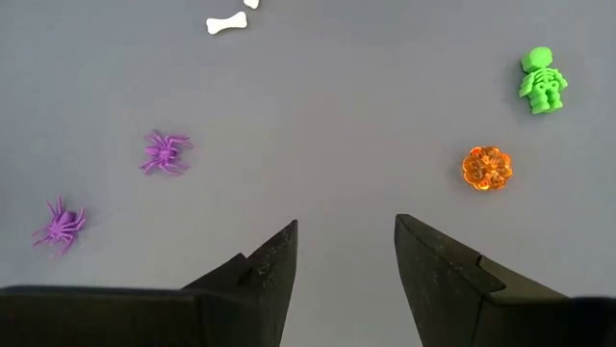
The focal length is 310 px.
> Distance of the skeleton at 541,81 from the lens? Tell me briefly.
Depth: 164 mm.
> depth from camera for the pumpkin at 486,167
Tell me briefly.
Looks like 160 mm.
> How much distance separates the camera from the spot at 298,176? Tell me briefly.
Its depth is about 177 mm.
